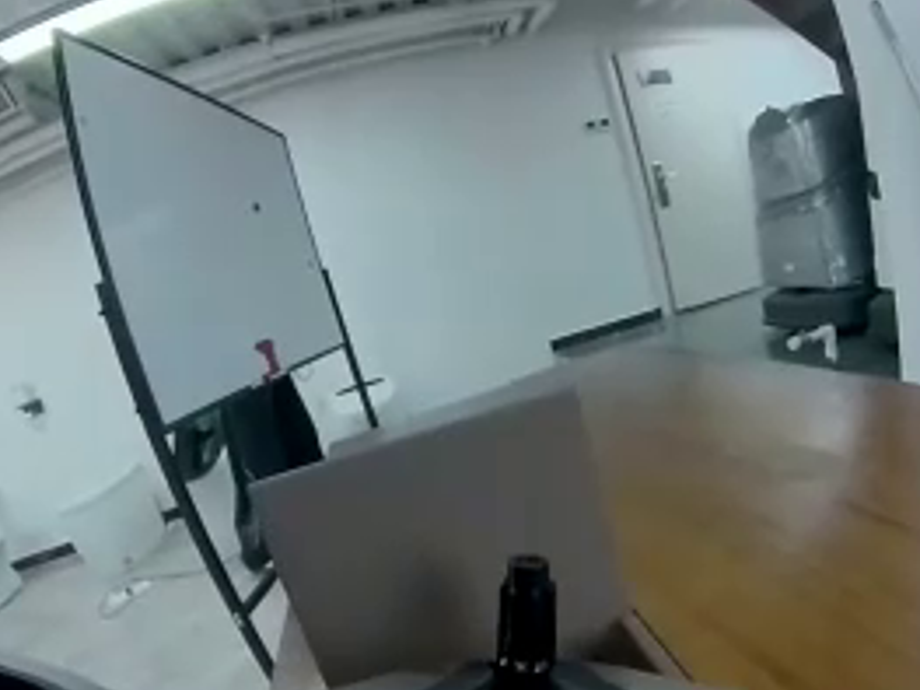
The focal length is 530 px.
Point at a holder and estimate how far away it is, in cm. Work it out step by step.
Pixel: (435, 509)
Opposite edges: (285, 590), (604, 511)
Size in pixels = √((604 - 285)² + (590 - 511)²) = 329 px
Physical size ≈ 7.8 cm
Depth = focal length × physical size / size in pixels = 530 × 7.8 / 329 = 12.6 cm
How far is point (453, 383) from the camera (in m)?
3.425
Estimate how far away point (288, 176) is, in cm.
184.4
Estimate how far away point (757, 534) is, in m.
0.308
